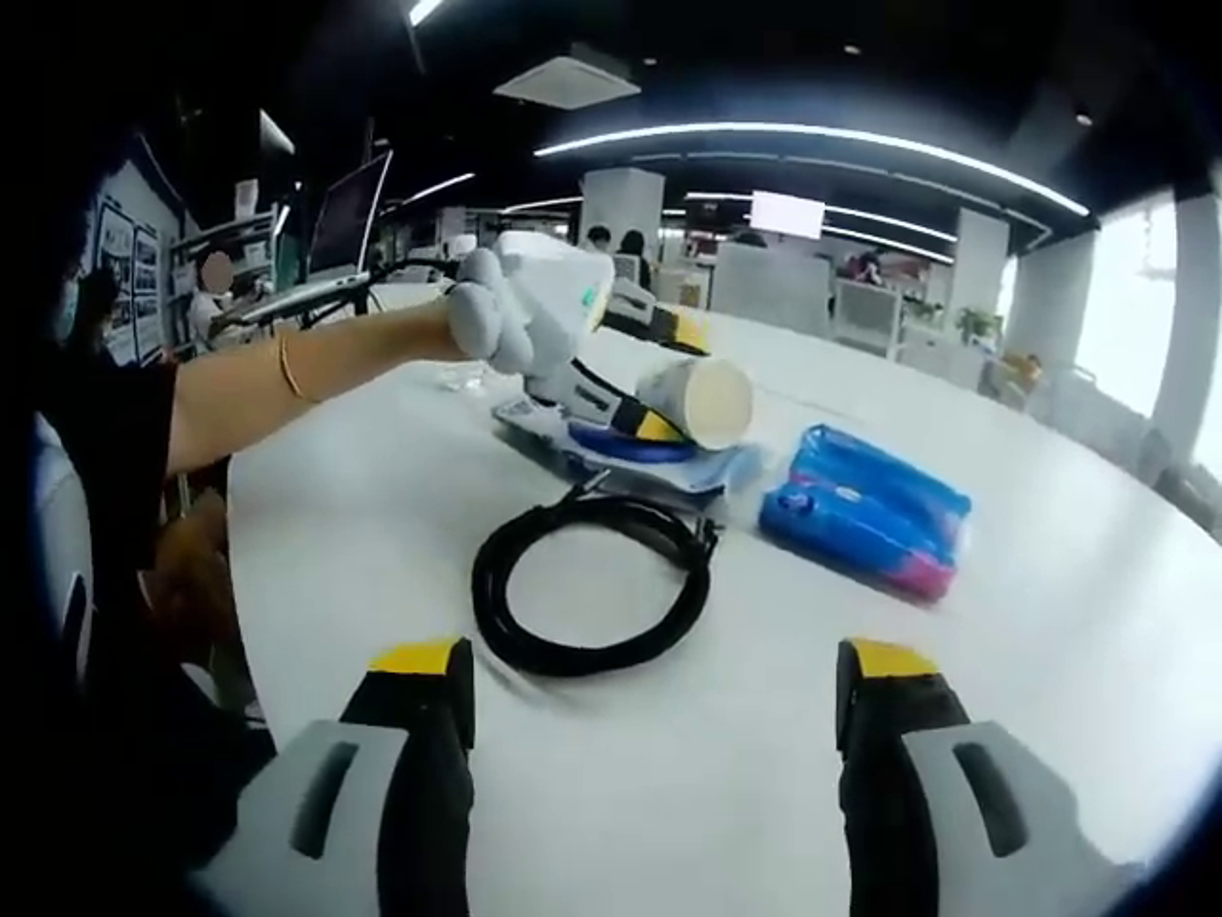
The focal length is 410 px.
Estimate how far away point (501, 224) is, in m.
4.654
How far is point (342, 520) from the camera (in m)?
0.217
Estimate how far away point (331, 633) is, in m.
0.144
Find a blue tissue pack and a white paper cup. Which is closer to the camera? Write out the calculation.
Blue tissue pack: pixel (854, 505), depth ≈ 23.2 cm
White paper cup: pixel (701, 392), depth ≈ 29.1 cm
Compare the depths: 23.2 < 29.1
Answer: blue tissue pack
